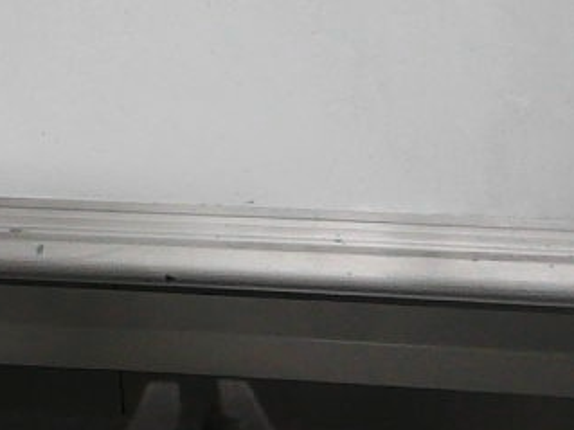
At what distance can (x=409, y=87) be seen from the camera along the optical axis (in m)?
0.23

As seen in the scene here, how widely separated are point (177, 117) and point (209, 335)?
0.06 m

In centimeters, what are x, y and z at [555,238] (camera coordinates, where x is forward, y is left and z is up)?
(22.7, -6.5, -0.6)

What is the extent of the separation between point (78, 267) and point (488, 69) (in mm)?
114

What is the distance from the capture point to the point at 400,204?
8.93 inches

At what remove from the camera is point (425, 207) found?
0.744ft

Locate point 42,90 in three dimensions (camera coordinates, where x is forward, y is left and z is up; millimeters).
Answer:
(226, 64, 32)

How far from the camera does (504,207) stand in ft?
0.75

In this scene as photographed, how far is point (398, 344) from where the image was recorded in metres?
0.23

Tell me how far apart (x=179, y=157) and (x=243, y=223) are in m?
0.02

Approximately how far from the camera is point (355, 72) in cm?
22.7

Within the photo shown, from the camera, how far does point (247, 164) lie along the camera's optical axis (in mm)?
226

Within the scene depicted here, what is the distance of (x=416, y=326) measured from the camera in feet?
0.73

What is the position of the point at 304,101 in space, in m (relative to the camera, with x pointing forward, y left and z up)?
(0.227, -0.005, 0.029)

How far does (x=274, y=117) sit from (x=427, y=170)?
0.04 meters

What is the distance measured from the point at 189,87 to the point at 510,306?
0.10 metres

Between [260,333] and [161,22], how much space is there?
0.08 m

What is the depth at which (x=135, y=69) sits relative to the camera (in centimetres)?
22.6
